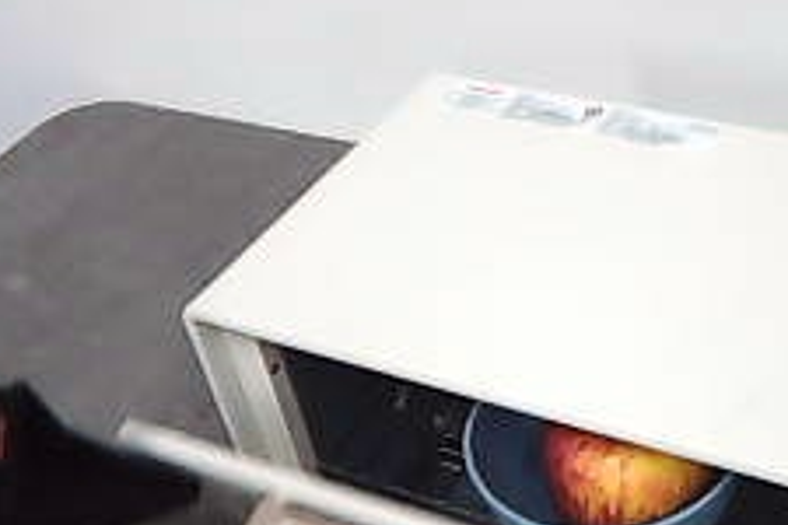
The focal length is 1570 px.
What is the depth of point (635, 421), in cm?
58.8
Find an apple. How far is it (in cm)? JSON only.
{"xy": [611, 481], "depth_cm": 62.4}
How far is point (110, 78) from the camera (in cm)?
123.2
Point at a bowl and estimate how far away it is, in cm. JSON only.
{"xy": [502, 442], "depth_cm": 66.1}
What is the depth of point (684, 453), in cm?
57.8
